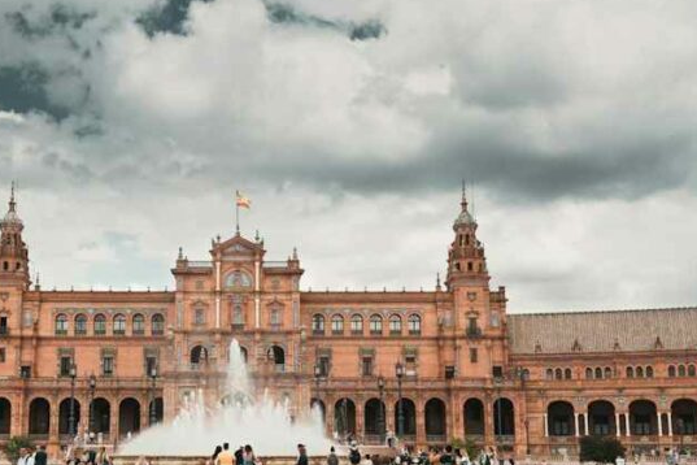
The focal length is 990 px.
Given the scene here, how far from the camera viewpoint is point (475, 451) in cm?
6924

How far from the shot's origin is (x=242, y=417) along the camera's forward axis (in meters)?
73.3

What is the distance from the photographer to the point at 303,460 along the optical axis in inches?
1329

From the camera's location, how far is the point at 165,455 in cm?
5008

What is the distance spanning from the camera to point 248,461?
3553 centimetres

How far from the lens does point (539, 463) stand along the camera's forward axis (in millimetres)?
66509
